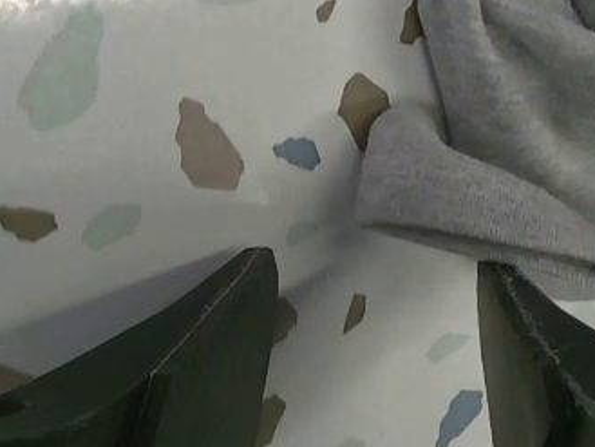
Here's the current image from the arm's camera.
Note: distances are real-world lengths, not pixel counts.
How far is point [205, 31] located from point [176, 230]? approximately 4.0 centimeters
Tell me how far into the scene point [335, 140] sits, measured from the camera. approximately 16.2 centimeters
How far away does point [217, 26] sit from the point where this was shot? approximately 14.4 centimeters
Of point [422, 100] and point [176, 230], which is a longer way from the camera? point [422, 100]
From where this photo was taken, how far away is point [205, 31]? approximately 14.3 centimeters
Estimate the real-world distance between point [422, 100] and point [346, 98]. approximately 2.3 centimeters
Need depth of point [346, 98] from the camera. approximately 16.2 centimeters
